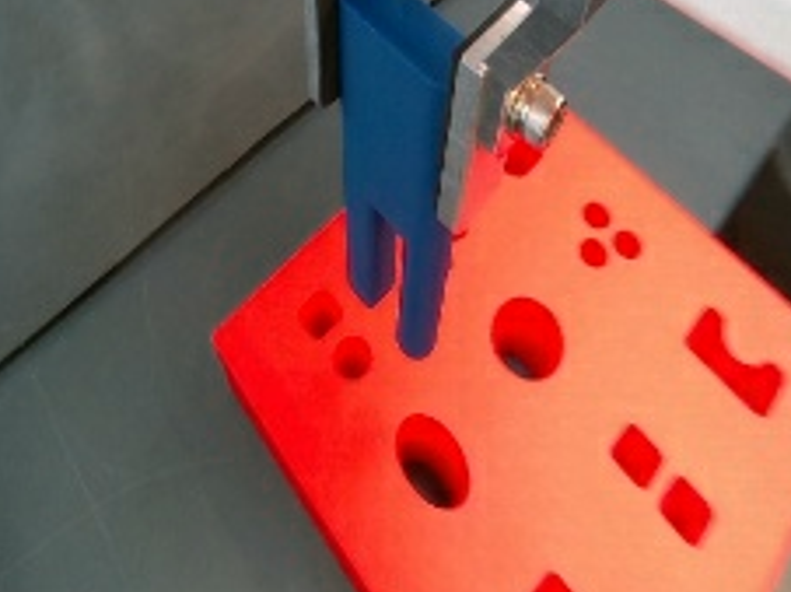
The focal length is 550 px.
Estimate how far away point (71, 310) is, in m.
0.34
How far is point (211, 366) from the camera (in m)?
0.32
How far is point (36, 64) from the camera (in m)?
0.32
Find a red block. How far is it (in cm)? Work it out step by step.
Pixel: (610, 446)
Edges: (348, 566), (774, 296)
Span in the image = sqrt((774 - 348)**2 + (566 - 296)**2) = 504 px
Real span ~ 23.8 cm
Depth = focal length * real span / span in the image = 550 * 23.8 / 504 = 26.0 cm
